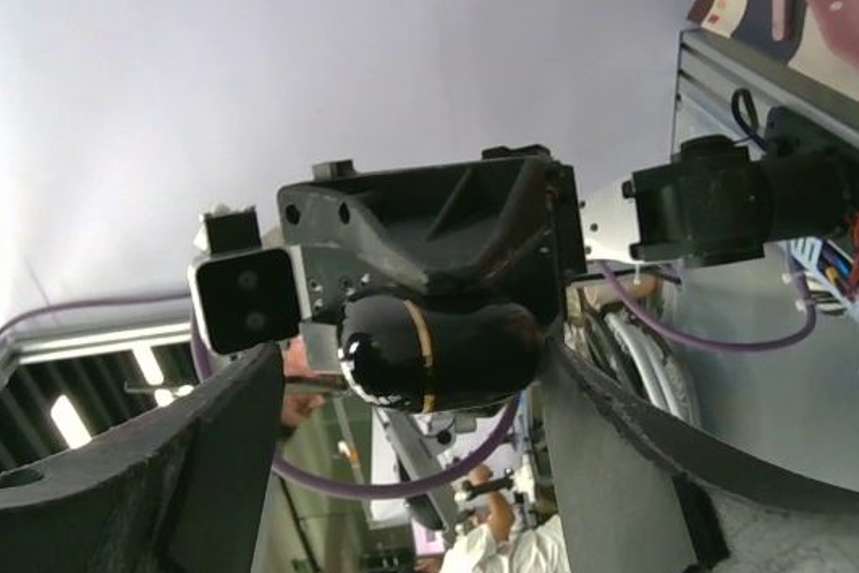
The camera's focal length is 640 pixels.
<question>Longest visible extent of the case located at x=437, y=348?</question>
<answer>4.4 centimetres</answer>
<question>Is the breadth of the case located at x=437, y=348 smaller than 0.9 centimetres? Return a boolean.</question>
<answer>false</answer>
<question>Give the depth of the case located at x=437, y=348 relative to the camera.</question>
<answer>13.3 centimetres</answer>
